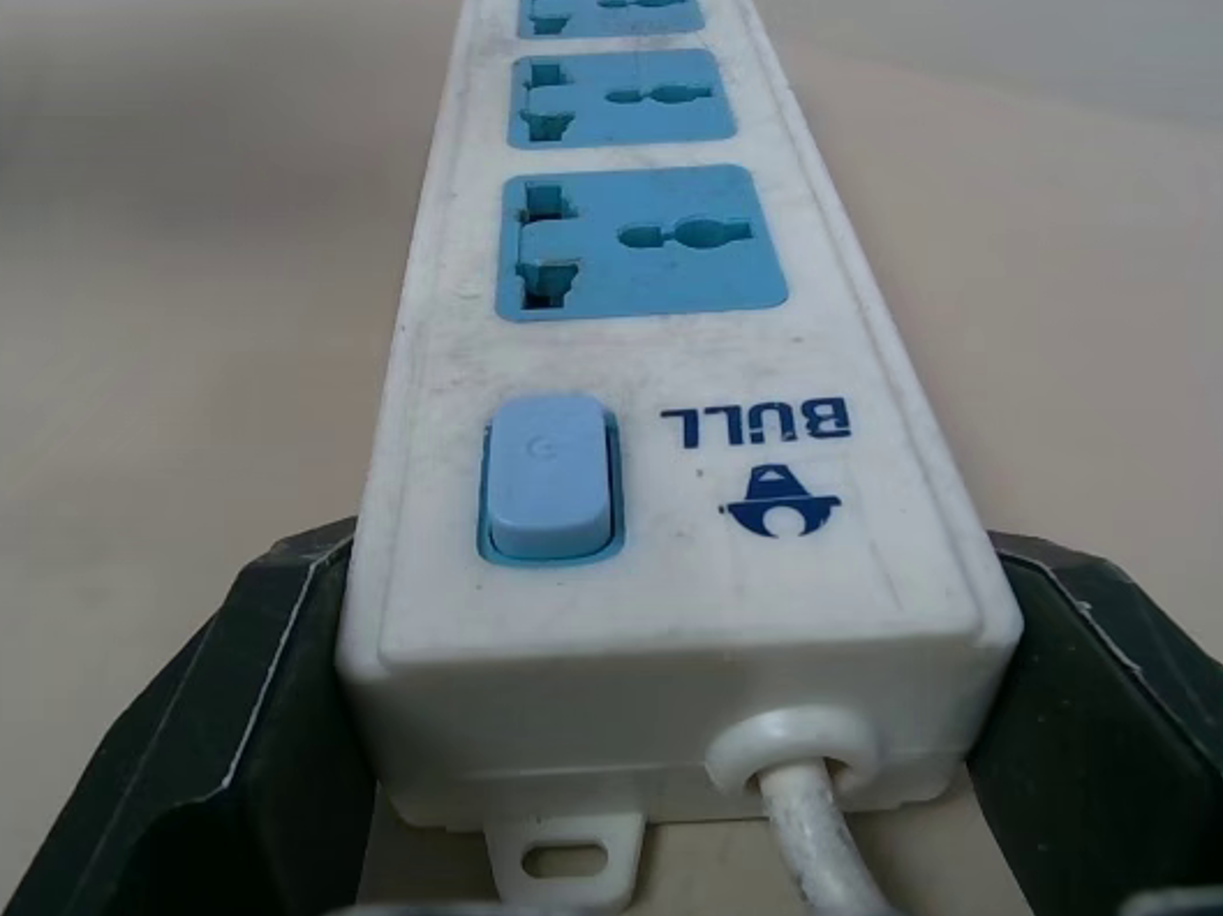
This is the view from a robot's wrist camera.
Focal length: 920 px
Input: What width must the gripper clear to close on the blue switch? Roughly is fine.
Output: 1 cm
